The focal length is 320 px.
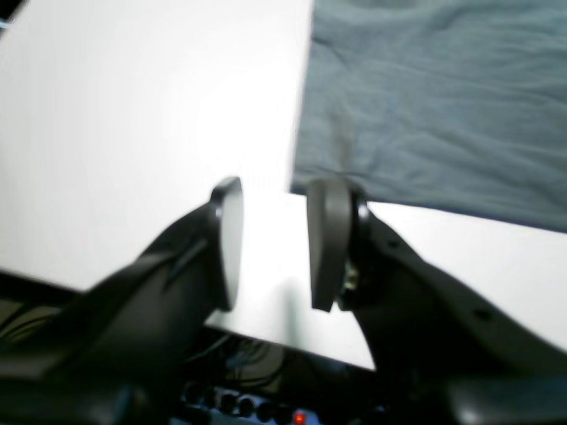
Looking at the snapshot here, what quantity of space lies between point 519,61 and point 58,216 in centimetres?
32.4

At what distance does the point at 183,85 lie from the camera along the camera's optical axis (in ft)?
0.72

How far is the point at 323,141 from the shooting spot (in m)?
0.20

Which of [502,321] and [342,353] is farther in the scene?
[342,353]

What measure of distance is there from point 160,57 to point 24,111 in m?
0.10

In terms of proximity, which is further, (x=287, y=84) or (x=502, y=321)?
(x=287, y=84)

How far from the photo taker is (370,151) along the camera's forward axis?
20.2 cm

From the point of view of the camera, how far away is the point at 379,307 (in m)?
0.09

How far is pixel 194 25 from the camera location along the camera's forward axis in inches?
9.45

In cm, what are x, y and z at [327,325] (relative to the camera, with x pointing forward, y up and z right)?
(16.2, -5.7, 2.2)

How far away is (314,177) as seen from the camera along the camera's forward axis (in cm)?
19.4

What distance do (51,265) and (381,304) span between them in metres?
0.18

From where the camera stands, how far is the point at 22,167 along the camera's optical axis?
19.5 cm

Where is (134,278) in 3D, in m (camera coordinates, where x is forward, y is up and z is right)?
(0.069, -0.014, -0.032)

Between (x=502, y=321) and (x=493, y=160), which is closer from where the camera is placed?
(x=502, y=321)

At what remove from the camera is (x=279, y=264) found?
0.17m

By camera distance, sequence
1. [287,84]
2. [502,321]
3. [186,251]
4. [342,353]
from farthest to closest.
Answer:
[287,84]
[342,353]
[186,251]
[502,321]

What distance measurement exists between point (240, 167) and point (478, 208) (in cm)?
14.4

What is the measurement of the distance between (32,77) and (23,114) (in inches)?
1.25

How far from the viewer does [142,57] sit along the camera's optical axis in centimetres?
22.8

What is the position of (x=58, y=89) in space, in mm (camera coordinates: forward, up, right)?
(217, 84, -153)

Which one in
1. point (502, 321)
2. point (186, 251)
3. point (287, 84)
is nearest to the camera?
point (502, 321)
